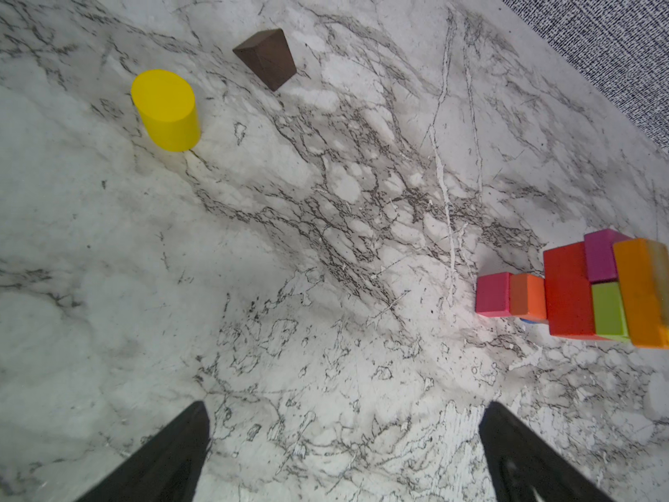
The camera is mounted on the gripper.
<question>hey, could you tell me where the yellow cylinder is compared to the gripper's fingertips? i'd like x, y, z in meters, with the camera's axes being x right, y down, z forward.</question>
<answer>-0.096, -0.125, 0.057</answer>
